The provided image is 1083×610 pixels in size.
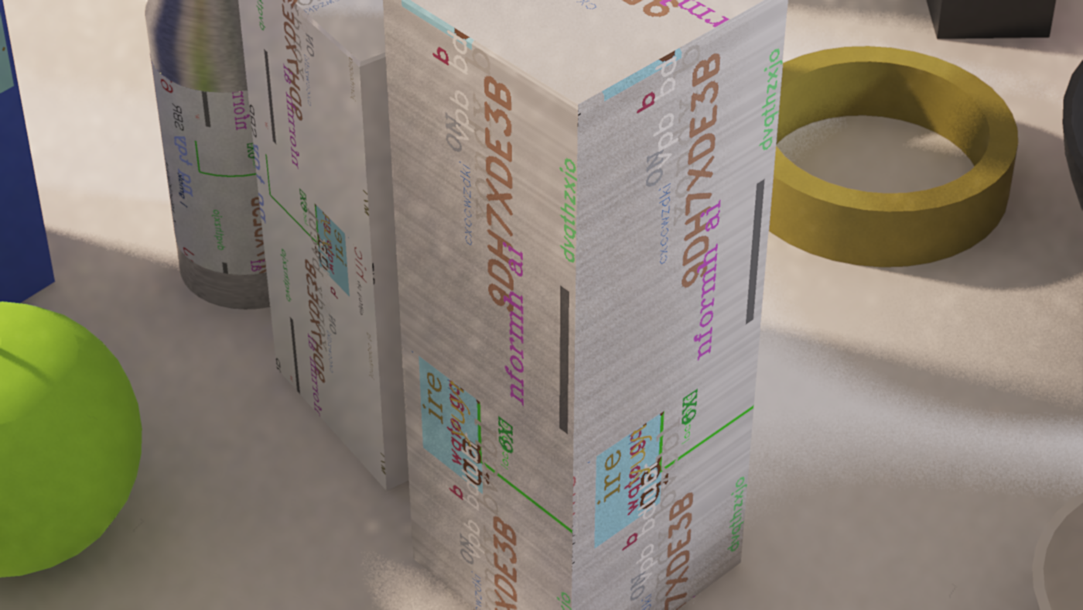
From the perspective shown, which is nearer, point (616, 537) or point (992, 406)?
point (616, 537)

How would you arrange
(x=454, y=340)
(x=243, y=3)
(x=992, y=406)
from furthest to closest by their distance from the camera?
(x=992, y=406)
(x=243, y=3)
(x=454, y=340)

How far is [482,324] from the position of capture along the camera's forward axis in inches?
22.53

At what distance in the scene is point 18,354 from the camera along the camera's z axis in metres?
0.625

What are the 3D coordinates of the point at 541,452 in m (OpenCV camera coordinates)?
(0.000, 0.037, 0.580)

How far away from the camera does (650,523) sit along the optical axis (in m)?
0.613

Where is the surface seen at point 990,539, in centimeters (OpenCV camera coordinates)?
(13.2, 6.9, 67.1)

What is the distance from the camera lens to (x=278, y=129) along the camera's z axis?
646 millimetres

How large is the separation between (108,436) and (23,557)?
41 millimetres

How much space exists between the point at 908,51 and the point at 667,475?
0.884 ft

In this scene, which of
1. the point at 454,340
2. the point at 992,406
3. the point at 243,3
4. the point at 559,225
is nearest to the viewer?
the point at 559,225

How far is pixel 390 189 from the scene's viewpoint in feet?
2.015

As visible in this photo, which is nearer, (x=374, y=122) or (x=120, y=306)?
(x=374, y=122)

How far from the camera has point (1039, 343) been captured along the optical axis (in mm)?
736

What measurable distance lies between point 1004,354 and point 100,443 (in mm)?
290

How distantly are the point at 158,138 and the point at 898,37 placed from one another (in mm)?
281

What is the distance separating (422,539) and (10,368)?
12.6 cm

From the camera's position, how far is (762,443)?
2.300 ft

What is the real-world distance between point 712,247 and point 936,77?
268 mm

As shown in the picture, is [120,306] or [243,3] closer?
[243,3]

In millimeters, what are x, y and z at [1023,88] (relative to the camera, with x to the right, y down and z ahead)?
(178, -80, 842)

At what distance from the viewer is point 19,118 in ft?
2.336

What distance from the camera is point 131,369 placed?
0.726 metres
